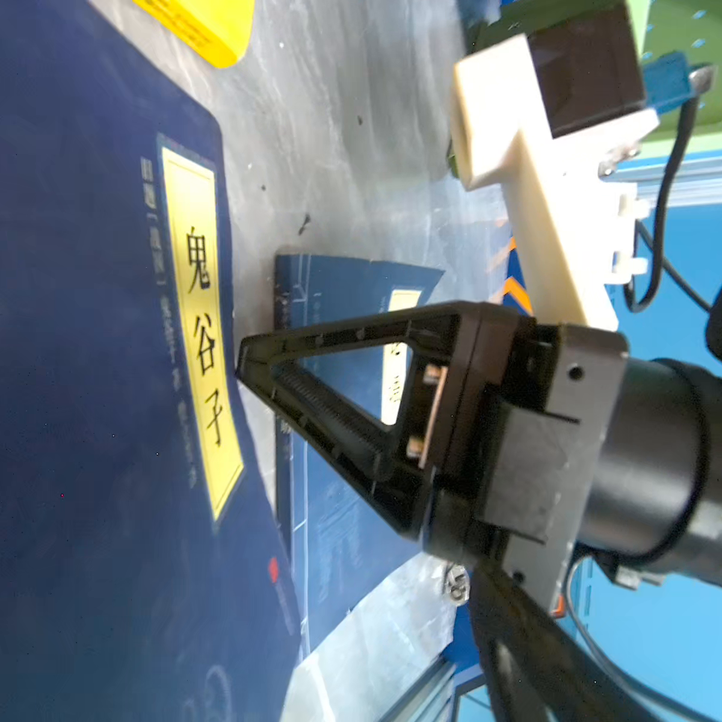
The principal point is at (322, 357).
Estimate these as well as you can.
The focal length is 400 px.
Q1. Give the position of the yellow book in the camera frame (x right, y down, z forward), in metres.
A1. [-0.026, -0.088, 0.122]

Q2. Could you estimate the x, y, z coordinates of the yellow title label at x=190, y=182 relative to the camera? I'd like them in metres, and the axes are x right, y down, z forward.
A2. [-0.039, -0.053, 0.132]

